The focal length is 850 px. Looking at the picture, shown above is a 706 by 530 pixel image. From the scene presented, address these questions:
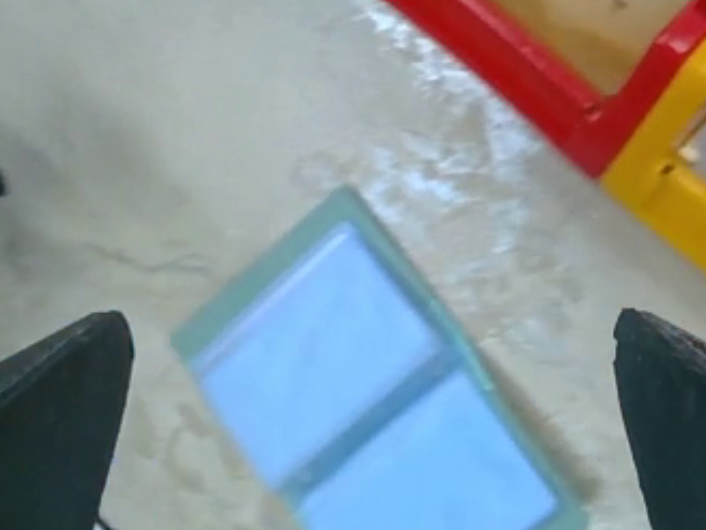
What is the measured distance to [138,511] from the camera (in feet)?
1.251

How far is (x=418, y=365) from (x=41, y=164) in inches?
7.95

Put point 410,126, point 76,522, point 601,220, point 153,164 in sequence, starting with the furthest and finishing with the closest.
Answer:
point 153,164 > point 410,126 > point 601,220 > point 76,522

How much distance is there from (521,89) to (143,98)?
0.177 metres

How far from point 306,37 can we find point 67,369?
251 mm

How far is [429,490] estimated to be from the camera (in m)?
0.317

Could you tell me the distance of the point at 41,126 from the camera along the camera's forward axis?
0.393m

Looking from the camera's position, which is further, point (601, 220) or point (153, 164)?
point (153, 164)

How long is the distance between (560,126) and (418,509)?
149 millimetres

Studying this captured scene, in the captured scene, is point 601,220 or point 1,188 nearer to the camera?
point 601,220

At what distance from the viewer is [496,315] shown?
32.2cm

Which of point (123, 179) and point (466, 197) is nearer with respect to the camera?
point (466, 197)

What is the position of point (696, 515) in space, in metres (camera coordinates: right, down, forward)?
(0.046, 0.033, 0.112)

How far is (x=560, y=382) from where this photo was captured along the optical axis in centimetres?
31.4

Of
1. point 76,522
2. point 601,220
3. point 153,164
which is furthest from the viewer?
point 153,164

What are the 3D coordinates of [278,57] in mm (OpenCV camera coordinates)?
(-31, -86, 350)

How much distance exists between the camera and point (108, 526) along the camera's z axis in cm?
38.8

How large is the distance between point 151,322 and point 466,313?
141 millimetres

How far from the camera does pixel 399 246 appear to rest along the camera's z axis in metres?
0.334

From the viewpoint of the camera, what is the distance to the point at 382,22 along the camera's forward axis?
333mm

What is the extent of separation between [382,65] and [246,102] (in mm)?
61

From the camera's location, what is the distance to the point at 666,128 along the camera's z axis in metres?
0.239

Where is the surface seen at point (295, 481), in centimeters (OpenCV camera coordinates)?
(-2.3, 8.6, 34.1)
